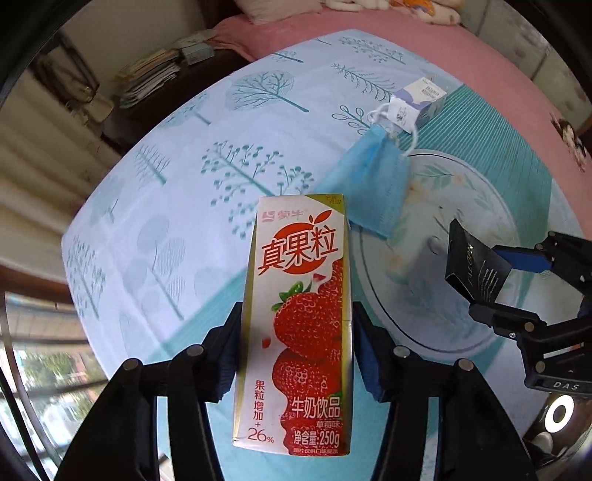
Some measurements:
<question>Find the distance between pixel (194, 373) and the camera. [m] Just the number.</question>
<answer>0.065</answer>
<question>What distance is pixel (153, 360) from the camera at, in m? Just the number.</question>
<answer>0.160</answer>
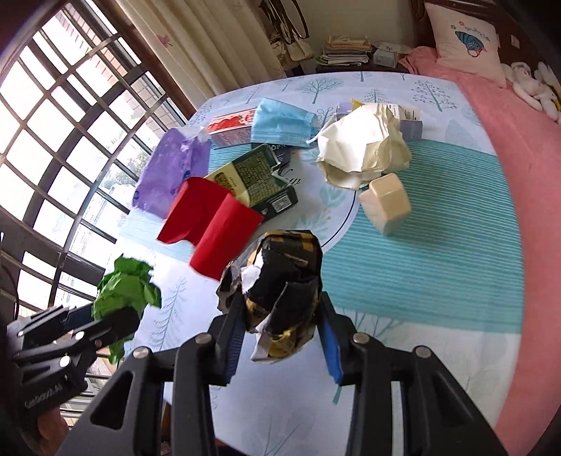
<question>Find the distance between pixel (126, 298) and the camera. [m] Just the number.</question>
<answer>0.107</answer>
<question>What distance is pixel (344, 133) from the camera at, in m? Just the number.</question>
<answer>0.186</answer>
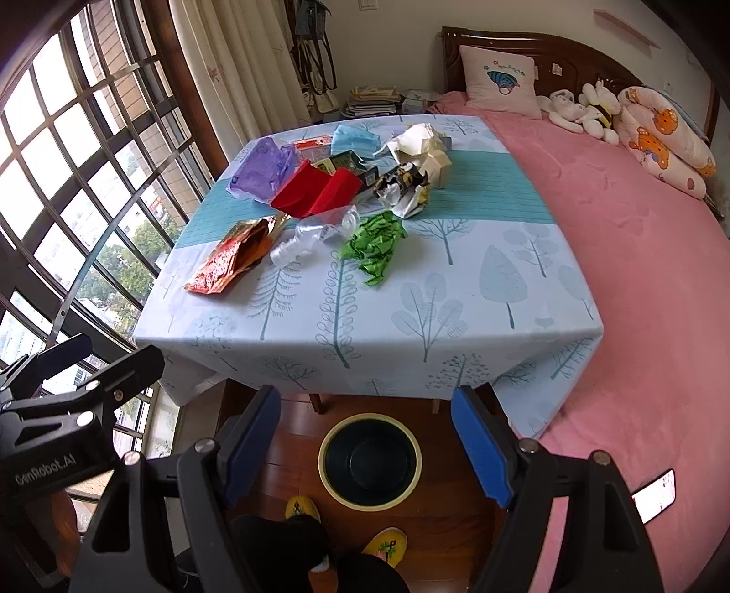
<question>Find the distance between pixel (239, 89) and the camera. [m] Just the number.</question>
<answer>0.587</answer>
<question>What distance is pixel (488, 207) from the camera at, in m? Just the number.</question>
<answer>0.361</answer>
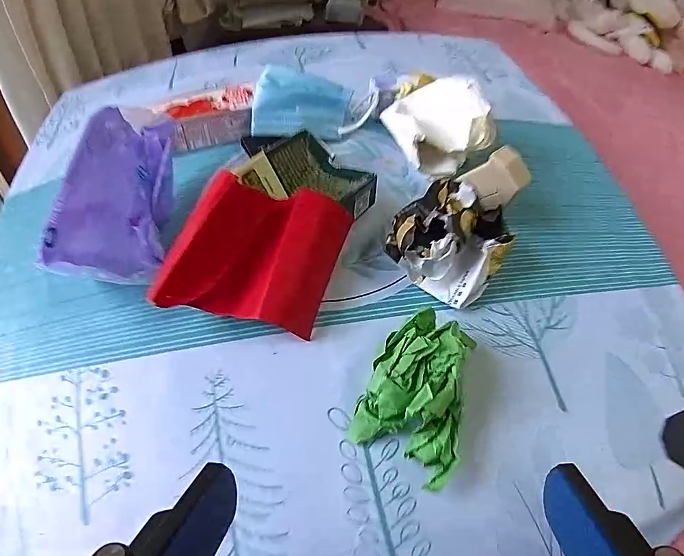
<question>Find the distance between pixel (239, 136) and the camera. [m] Just the number.</question>
<answer>0.376</answer>
<question>What distance is pixel (195, 275) from the camera at, in m? Just the number.</question>
<answer>0.241</answer>
